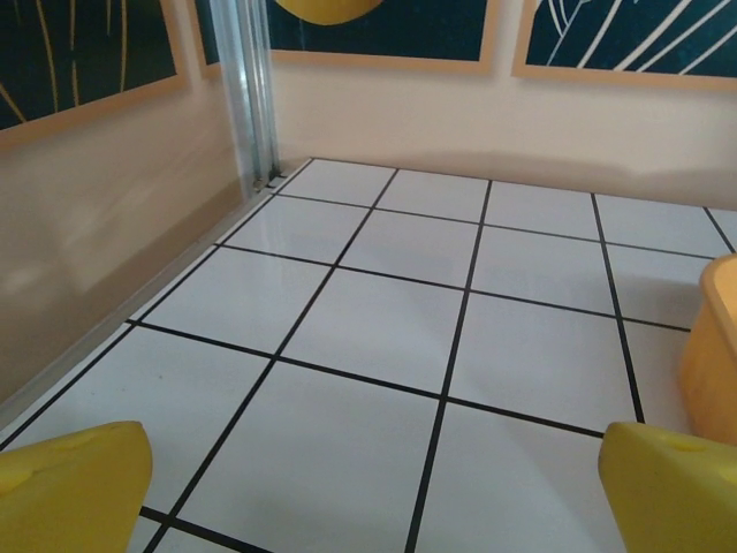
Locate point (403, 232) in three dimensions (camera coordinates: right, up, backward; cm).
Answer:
(3.2, 4.0, -38.9)

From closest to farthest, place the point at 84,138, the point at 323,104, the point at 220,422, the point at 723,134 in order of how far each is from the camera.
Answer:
the point at 220,422 → the point at 84,138 → the point at 723,134 → the point at 323,104

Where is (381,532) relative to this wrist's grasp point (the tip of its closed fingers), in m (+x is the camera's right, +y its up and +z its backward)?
(0.005, -0.070, -0.093)

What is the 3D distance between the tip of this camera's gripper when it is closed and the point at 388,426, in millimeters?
142

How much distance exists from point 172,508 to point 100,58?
1.018ft

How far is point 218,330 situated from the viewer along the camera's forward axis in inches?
11.30

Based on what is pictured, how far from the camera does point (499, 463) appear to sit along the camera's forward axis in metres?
0.213

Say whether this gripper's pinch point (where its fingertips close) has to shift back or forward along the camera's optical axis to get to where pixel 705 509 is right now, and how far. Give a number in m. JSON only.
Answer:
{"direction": "back", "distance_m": 0.027}

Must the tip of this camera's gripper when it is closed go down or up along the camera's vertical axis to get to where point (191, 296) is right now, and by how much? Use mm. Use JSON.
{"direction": "up", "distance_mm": 22}

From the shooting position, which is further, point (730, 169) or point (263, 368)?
point (730, 169)

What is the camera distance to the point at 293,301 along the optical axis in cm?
31.1

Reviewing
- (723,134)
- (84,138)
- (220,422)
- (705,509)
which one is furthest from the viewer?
(723,134)

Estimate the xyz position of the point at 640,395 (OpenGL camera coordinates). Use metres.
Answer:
(0.149, -0.063, -0.245)

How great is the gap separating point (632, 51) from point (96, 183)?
1.479ft

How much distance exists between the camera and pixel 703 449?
76 millimetres

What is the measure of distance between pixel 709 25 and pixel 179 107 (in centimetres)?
45.0

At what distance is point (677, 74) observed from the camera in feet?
1.265

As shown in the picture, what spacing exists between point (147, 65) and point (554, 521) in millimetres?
418

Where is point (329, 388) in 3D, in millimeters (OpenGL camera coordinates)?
(-20, -60, -249)

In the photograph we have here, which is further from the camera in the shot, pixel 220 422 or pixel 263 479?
pixel 220 422

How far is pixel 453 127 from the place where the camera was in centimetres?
46.5

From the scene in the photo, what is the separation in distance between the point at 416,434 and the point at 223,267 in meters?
0.197

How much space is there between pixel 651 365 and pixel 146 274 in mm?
394

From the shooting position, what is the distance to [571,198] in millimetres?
441

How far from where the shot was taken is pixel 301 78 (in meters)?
0.483

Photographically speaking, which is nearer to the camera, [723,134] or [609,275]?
[609,275]

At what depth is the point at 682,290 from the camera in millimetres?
322
